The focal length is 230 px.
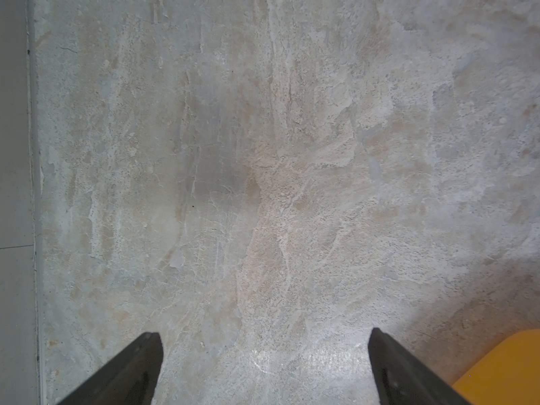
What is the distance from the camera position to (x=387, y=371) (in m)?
0.08

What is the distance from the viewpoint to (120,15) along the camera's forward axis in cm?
22.1

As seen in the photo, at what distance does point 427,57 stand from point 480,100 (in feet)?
0.18

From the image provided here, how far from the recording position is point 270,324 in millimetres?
201

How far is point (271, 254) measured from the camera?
0.20m

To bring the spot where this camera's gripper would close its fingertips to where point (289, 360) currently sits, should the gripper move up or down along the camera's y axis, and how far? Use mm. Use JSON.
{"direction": "down", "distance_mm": 79}

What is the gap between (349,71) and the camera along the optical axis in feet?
0.67

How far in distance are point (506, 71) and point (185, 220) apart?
0.979 ft

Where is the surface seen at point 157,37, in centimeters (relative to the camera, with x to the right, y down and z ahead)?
(-10.7, -14.6, 21.8)

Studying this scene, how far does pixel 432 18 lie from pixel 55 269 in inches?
16.07

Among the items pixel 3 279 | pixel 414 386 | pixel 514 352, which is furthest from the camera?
pixel 3 279

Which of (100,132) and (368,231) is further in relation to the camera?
(100,132)

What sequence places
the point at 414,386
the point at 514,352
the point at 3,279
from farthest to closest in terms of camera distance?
1. the point at 3,279
2. the point at 514,352
3. the point at 414,386

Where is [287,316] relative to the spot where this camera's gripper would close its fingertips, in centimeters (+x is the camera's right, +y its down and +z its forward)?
(1.6, 4.2, 10.6)

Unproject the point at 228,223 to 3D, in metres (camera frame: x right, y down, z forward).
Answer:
(-0.038, 0.018, 0.207)

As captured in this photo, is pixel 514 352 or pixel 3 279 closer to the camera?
pixel 514 352

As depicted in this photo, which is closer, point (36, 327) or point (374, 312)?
point (374, 312)

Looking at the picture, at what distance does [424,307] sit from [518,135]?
0.15 m

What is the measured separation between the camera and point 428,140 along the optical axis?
196 mm

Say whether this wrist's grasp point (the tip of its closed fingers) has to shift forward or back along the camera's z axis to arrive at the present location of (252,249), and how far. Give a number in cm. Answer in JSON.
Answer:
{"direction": "forward", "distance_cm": 11.1}

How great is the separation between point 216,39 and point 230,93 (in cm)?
5.0

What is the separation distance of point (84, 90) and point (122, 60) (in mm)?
47

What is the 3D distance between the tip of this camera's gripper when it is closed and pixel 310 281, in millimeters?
113

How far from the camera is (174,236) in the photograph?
21.1 cm

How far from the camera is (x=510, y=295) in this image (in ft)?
0.61

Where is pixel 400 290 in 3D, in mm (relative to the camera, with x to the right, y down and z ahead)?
(111, 71, 193)

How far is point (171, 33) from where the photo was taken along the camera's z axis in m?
0.22
